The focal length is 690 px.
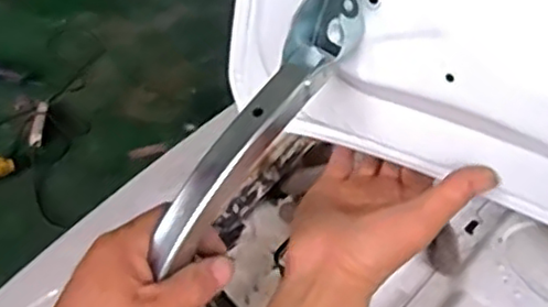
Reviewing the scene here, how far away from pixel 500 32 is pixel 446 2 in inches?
1.31

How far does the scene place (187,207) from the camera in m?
0.402

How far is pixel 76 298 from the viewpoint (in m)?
0.388

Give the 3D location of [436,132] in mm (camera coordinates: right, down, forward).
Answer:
(114, -15, 483)

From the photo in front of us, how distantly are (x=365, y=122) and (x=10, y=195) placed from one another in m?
1.779

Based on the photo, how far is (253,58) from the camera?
52.7 centimetres

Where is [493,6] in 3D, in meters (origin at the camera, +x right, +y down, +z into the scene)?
(0.117, -0.078, 0.361)

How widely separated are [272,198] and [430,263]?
5.72 inches

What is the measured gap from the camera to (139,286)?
0.393 m

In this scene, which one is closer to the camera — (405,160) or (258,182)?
(405,160)

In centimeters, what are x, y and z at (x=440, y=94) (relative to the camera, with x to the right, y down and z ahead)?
(9.8, -3.5, 40.4)

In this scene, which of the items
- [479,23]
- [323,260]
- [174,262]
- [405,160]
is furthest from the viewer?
[405,160]

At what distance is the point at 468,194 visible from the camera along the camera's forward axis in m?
0.443

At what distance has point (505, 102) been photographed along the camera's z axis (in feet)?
1.261

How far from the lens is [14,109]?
2.440 m

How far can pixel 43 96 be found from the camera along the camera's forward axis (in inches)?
98.37

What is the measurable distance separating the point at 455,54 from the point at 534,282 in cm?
27.5

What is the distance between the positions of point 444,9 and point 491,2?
2.6 cm

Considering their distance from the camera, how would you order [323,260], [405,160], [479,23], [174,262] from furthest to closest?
[405,160], [323,260], [174,262], [479,23]

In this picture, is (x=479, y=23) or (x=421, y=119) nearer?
(x=479, y=23)

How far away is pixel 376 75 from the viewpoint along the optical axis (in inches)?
16.76

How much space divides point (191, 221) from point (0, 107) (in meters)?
2.259

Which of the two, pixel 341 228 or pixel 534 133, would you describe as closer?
pixel 534 133
